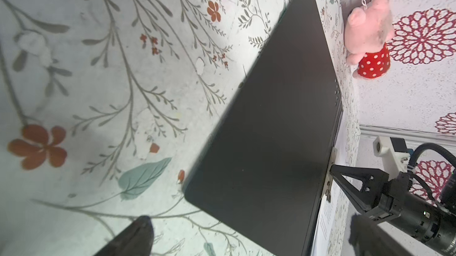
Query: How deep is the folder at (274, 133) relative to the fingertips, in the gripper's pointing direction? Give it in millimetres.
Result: about 145 mm
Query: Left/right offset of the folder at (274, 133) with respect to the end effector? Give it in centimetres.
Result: right by 2.5 cm
